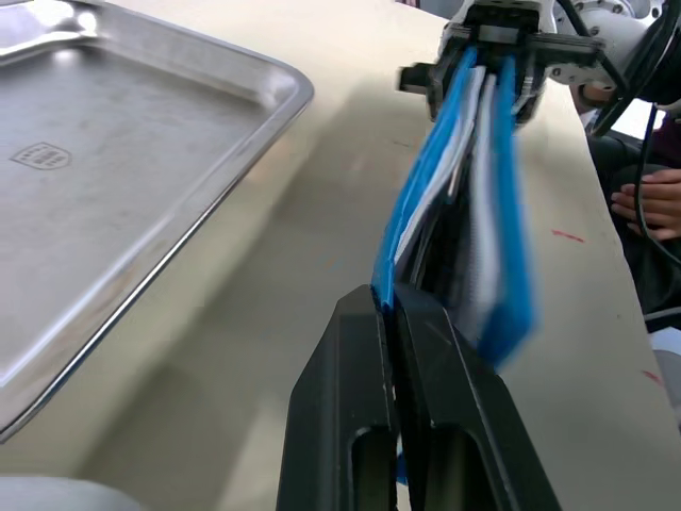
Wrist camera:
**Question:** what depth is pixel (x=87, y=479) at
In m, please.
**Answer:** 0.112 m

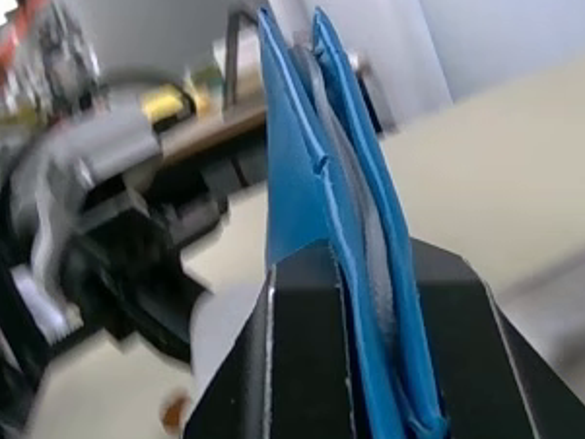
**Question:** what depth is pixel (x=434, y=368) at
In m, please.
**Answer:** 0.065 m

